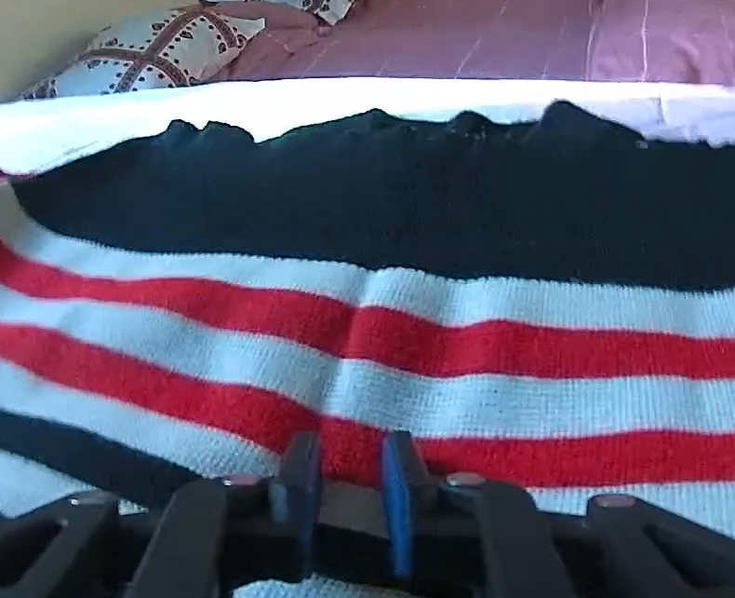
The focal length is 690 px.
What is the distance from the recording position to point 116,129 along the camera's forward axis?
1.304 feet

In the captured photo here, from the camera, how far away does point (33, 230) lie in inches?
10.97

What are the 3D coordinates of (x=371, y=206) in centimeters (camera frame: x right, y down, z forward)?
(0.1, -3.3, 24.9)

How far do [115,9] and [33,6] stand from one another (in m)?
0.25

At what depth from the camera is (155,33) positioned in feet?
3.72

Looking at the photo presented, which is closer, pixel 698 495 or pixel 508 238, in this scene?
pixel 698 495

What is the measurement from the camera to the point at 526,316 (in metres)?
0.20

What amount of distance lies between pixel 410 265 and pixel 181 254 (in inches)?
3.37

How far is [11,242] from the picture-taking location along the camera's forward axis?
27.2cm

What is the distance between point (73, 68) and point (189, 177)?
39.73 inches

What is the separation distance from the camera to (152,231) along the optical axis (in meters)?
0.26

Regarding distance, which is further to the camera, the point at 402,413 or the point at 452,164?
the point at 452,164

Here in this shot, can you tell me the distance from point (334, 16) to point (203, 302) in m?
1.48

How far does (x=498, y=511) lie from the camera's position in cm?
9.0

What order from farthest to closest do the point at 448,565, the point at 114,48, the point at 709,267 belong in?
1. the point at 114,48
2. the point at 709,267
3. the point at 448,565

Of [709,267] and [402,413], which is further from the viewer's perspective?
[709,267]

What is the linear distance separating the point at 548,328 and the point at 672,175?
0.319 feet

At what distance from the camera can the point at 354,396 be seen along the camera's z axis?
163mm

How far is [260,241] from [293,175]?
1.44 inches

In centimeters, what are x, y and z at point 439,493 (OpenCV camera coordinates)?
(1.1, 2.8, 9.9)

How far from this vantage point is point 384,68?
4.081 feet

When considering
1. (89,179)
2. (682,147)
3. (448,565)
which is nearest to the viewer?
(448,565)

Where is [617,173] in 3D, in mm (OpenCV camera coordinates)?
(93, -47, 247)
